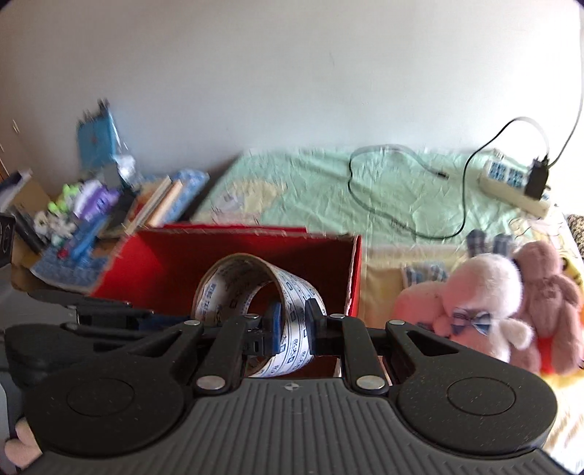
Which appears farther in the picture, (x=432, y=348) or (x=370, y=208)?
(x=370, y=208)

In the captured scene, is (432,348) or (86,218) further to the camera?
(86,218)

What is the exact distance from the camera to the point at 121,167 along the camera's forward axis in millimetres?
709

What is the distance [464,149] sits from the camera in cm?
51.9

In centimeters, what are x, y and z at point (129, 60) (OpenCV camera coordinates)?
(-47.5, -50.7, 55.8)

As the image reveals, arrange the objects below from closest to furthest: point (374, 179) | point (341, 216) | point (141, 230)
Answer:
point (141, 230), point (341, 216), point (374, 179)

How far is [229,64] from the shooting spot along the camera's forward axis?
1.770 feet

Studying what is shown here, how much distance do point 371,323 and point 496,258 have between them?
16.4 centimetres

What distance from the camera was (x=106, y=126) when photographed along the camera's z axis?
0.674m

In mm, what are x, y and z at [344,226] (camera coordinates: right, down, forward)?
(79, -15, 422)

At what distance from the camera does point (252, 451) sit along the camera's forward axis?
0.036m

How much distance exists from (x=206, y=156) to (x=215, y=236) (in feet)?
1.762

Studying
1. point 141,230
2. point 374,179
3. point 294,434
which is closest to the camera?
point 294,434

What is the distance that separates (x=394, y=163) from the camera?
1.718 ft

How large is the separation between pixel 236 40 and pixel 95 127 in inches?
22.82

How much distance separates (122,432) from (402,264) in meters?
0.358

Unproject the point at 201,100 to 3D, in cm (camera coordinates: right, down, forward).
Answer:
(-24.0, -35.5, 62.3)

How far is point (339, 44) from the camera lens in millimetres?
456

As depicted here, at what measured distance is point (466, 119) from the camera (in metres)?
0.481

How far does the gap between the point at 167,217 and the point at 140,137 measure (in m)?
0.393

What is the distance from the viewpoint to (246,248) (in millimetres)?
294

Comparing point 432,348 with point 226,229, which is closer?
point 432,348

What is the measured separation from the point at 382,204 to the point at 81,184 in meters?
1.011
